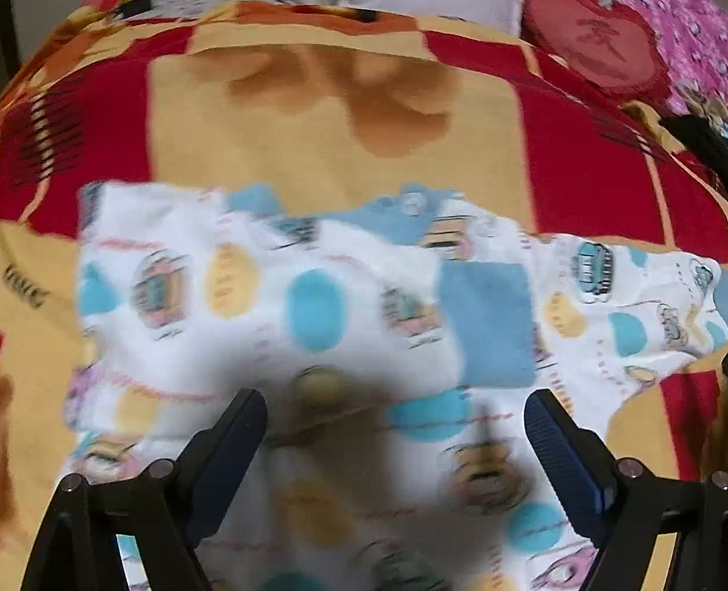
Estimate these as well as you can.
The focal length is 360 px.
**Question:** Judging from the image, how far is the blanket seen at x=306, y=145 from the red heart cushion seen at x=597, y=41? In millimetres, please.
**Answer:** 756 mm or so.

**Question:** Along the viewing direction, how far away is the blanket seen at x=306, y=145? In millimetres, please.
**Answer:** Around 197 mm.

**Question:** Say the depth of the red heart cushion seen at x=597, y=41. In millimetres, please.
**Answer:** Roughly 501 mm from the viewpoint.

**Question:** Given the surface at x=535, y=4 and the surface at x=268, y=458, return the one closer to the camera.
**Answer:** The surface at x=268, y=458, I think.

